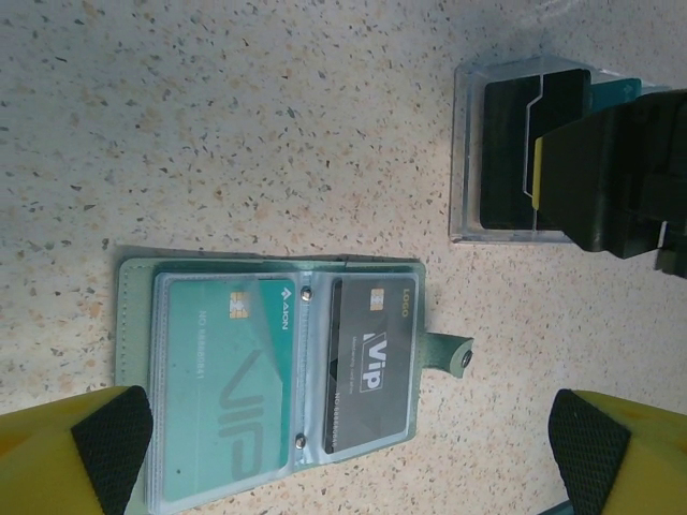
### Which should a helper touch first if told to work through the objects from left to right in this photo, the teal-green card at (x=225, y=376) or the dark VIP card at (x=369, y=365)?
the teal-green card

### Switching this landscape shot to portrait by rotating it 90 degrees to the right, is the teal-green card at (x=225, y=376) below or above the dark VIP card at (x=369, y=365)?
above

### Is it true that the part of the card holder at (x=134, y=343) is anywhere but the left half of the image?
no

